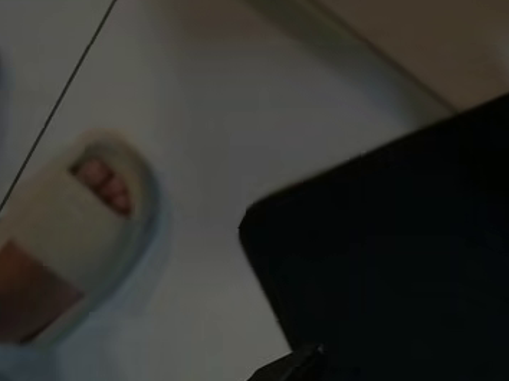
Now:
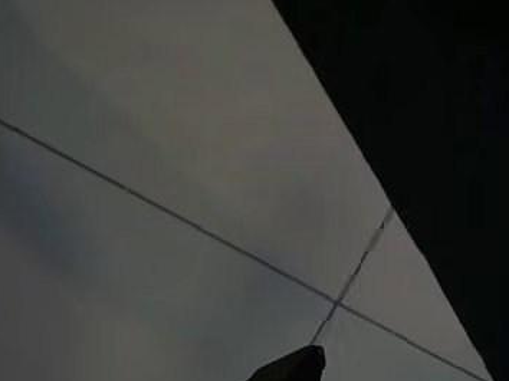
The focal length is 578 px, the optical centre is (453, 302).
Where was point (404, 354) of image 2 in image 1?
out of view
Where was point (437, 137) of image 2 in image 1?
out of view
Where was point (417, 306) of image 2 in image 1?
out of view
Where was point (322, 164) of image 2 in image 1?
out of view
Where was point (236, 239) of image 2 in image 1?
out of view
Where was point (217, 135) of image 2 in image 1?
out of view
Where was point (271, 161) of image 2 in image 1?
out of view
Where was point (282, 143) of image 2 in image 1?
out of view
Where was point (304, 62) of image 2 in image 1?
out of view
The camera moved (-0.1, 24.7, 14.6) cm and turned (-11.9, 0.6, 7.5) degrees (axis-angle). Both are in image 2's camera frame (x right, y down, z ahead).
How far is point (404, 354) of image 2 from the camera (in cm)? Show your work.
In image 1: out of view, so can't triangulate
Depth ≈ 68.5 cm
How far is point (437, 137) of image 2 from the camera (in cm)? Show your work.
In image 1: out of view, so can't triangulate
Depth ≈ 56.7 cm
